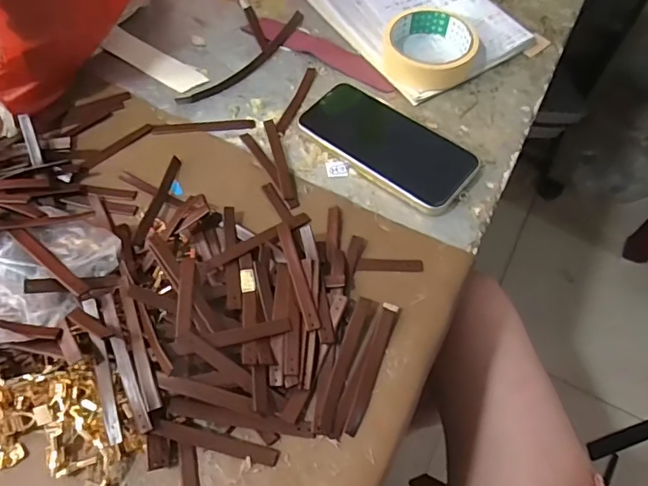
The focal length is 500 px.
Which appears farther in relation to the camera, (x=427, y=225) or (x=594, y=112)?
(x=594, y=112)

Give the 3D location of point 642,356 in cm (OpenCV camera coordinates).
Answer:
(69.7, 24.9, 112.0)

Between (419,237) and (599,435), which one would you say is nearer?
(419,237)

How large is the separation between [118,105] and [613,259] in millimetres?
1165

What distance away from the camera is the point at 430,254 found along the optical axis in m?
0.397

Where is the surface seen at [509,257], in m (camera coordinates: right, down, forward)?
(0.468, 0.038, 1.280)

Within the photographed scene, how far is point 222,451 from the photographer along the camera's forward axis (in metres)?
0.319

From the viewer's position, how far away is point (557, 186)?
131.4 centimetres

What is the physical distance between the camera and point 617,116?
131.3 cm

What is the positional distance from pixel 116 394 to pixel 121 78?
1.081 feet

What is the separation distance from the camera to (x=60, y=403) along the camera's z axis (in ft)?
1.052

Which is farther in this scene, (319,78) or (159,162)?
(319,78)

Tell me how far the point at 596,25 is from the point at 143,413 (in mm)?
1399

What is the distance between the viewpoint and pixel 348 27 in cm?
54.2

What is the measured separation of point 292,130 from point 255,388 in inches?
9.59

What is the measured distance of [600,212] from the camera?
1278 millimetres

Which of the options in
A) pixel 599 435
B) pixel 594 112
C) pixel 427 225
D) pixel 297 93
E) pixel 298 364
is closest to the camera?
pixel 298 364

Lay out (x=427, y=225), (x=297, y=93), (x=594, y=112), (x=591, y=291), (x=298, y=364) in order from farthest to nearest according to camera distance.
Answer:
(x=594, y=112) > (x=591, y=291) > (x=297, y=93) > (x=427, y=225) > (x=298, y=364)

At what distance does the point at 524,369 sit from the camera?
506 mm

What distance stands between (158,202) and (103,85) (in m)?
0.169

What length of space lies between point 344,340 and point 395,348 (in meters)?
0.037

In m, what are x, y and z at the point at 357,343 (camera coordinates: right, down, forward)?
(0.024, 0.071, 0.355)

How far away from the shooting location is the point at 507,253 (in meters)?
1.279
